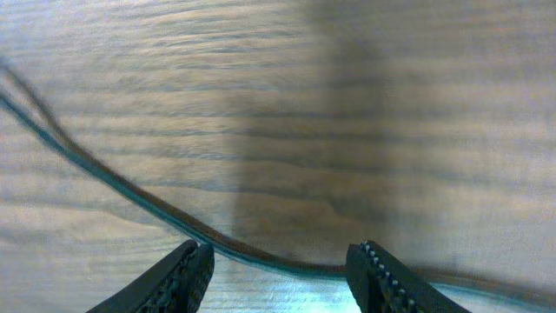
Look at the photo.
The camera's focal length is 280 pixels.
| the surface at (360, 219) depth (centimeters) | 12.2 |
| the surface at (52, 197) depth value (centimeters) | 14.3 |
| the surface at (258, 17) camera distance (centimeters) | 13.7 |
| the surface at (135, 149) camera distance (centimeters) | 13.9 |
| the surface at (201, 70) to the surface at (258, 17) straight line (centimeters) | 3.8 |
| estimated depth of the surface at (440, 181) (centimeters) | 11.9 |
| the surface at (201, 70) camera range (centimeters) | 13.9 |
